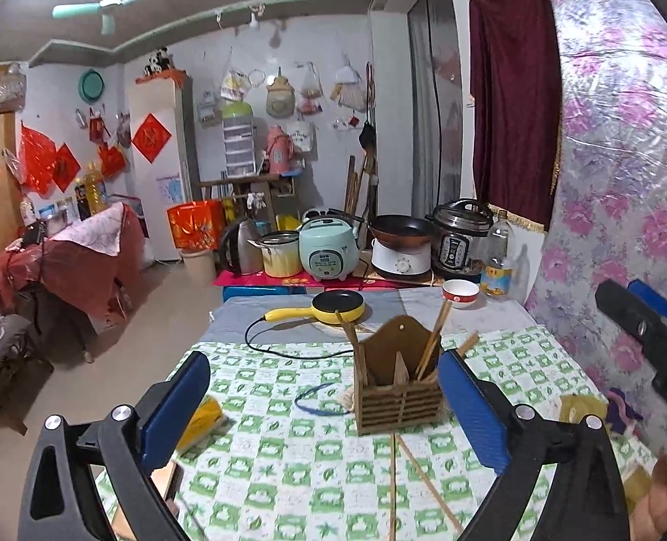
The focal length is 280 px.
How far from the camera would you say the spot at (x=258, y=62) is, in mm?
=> 1918 mm
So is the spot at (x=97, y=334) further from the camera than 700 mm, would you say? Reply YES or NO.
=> YES
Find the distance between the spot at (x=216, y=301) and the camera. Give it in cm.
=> 177.1 cm
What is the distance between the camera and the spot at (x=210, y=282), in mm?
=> 1971 mm
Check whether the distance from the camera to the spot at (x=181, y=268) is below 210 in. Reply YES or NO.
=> YES
